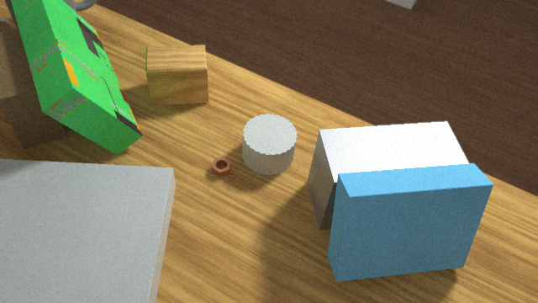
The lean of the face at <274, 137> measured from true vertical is 90°.
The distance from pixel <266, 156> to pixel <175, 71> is 12 cm.
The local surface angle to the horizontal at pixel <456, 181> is 19°.
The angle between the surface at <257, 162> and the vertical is 1°.
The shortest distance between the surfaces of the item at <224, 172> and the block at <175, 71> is 8 cm.
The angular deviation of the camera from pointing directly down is 39°.
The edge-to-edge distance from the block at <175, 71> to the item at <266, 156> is 7 cm.
